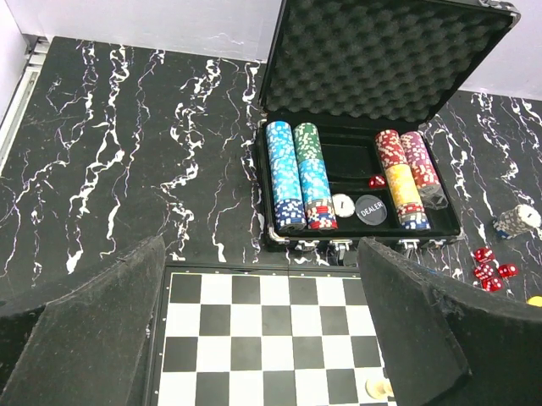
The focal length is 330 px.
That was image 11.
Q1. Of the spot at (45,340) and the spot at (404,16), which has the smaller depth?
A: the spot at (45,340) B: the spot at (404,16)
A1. A

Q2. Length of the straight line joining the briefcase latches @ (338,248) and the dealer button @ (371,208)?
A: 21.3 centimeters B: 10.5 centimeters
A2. B

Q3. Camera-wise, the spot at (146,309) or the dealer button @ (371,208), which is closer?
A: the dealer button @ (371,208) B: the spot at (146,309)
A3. B

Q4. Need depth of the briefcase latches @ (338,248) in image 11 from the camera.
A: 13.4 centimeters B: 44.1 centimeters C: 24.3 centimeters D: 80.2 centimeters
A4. B

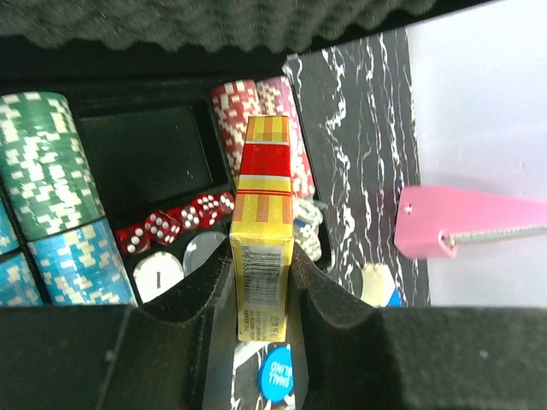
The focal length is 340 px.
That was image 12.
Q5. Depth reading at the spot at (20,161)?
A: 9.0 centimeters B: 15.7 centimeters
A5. B

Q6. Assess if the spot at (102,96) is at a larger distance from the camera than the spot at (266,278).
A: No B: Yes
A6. B

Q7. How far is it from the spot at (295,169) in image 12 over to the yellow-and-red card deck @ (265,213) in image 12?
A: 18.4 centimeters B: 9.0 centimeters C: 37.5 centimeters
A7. A

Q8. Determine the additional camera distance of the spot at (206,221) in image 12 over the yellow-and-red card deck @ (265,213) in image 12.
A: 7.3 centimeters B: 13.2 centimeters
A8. B

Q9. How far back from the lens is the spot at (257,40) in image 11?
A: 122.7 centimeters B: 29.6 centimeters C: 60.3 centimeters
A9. C

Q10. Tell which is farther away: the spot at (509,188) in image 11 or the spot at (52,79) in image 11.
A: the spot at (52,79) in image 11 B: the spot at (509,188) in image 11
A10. B

